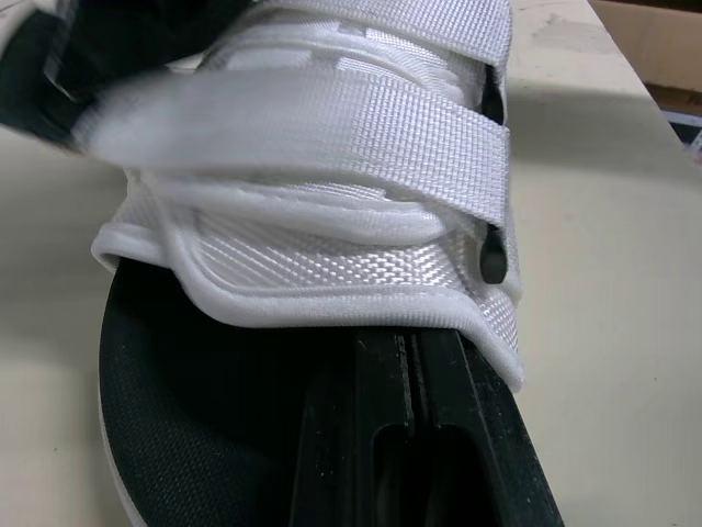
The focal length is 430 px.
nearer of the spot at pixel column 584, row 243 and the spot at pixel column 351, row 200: The spot at pixel column 351, row 200
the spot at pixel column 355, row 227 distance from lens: 2.7 inches
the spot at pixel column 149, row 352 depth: 3.4 inches
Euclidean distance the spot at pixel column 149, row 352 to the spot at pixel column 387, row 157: 2.4 inches
